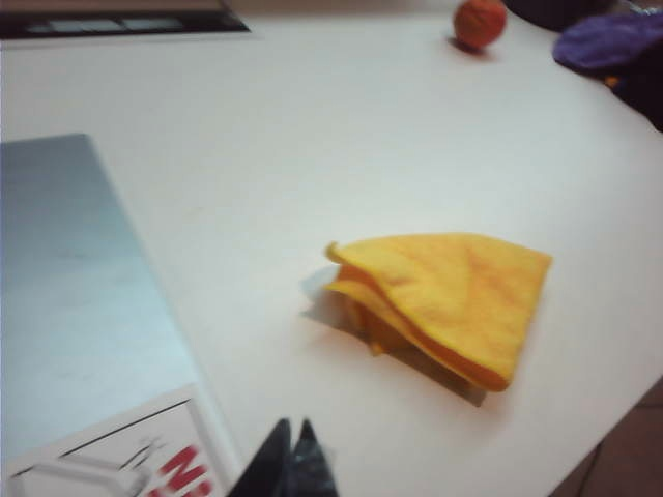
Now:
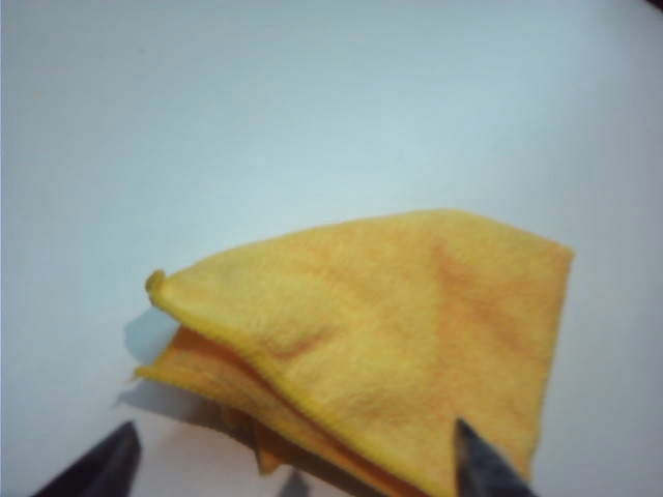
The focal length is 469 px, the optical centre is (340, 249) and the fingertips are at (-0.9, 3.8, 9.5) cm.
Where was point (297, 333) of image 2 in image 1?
[396, 275]
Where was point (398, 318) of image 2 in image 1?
[446, 279]
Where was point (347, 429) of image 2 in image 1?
[420, 322]
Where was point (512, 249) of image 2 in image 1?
[513, 253]
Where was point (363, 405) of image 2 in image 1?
[428, 313]
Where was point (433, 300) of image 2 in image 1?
[465, 274]
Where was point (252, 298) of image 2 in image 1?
[375, 256]
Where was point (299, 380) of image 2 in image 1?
[397, 296]
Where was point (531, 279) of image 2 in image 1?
[524, 269]
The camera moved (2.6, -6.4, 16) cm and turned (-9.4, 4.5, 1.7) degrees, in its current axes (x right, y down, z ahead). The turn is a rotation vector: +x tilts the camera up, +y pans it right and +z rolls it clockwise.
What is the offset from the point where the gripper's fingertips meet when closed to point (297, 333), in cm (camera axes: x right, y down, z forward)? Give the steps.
Same point in image 1: (396, 275)
Lens distortion: small
Corrected for the turn = (396, 275) rotated by (9.4, -4.5, -1.7) degrees = (359, 197)
Shift in y = 197 - 333 = -136 px
Pixels from centre = 197 - 249 = -52 px
Depth = (focal length * move down - pixels from centre * move ahead) / shift = (469 * (-6.4) - (-52) * 16) / (-136) = (-3001.6 - (-832)) / (-136) = -2169.6 / (-136) = 16.0 cm
Right of the camera = (x - centre x) * depth / focal length = (297 - 340) * 16.0 / 469 = -1.5 cm
Down from the camera = (y - centre y) * depth / focal length = (333 - 249) * 16.0 / 469 = 2.9 cm
Offset = (right, down, depth) - fingertips = (-1.5, 2.9, 16.0) - (-0.9, 3.8, 9.5) = (-0.6, -0.9, 6.5) cm
Between the fingers? no
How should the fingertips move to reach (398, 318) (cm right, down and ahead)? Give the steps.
Same point in image 1: (446, 279)
Lens distortion: small
Corrected for the turn = (446, 279) rotated by (9.4, -4.5, -1.7) degrees = (408, 199)
Shift in y = 199 - 318 = -119 px
Pixels from centre = 199 - 249 = -50 px
Depth = (focal length * move down - pixels from centre * move ahead) / shift = (469 * (-6.4) - (-50) * 16) / (-119) = (-3001.6 - (-800)) / (-119) = -2201.6 / (-119) = 18.5 cm
Right of the camera = (x - centre x) * depth / focal length = (398 - 340) * 18.5 / 469 = 2.3 cm
Down from the camera = (y - centre y) * depth / focal length = (318 - 249) * 18.5 / 469 = 2.7 cm
Offset = (right, down, depth) - fingertips = (2.3, 2.7, 18.5) - (-0.9, 3.8, 9.5) = (3.2, -1.1, 9.0) cm
Between the fingers? no
